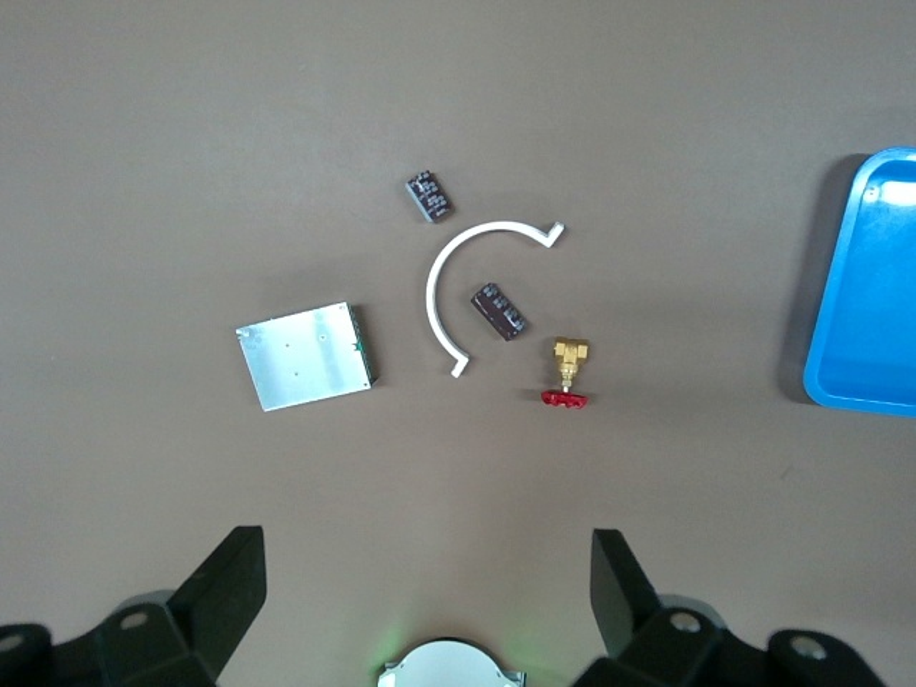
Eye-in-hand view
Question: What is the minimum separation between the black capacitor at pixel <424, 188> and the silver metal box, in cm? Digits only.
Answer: 12.5

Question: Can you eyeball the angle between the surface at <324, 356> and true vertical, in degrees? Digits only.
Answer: 89

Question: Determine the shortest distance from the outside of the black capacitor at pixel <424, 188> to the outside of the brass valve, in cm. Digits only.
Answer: 17.8

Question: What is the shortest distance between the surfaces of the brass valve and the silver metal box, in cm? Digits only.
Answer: 19.8

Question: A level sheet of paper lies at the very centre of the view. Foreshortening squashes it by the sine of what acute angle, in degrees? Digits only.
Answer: 77

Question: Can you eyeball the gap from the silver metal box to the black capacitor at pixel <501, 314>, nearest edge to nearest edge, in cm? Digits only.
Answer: 12.7

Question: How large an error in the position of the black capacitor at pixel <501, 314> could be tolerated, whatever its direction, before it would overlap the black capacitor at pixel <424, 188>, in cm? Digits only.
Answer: 8.3

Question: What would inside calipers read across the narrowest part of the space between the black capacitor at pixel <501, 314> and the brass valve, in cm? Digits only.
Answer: 3.8

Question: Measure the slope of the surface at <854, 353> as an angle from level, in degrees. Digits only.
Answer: 1

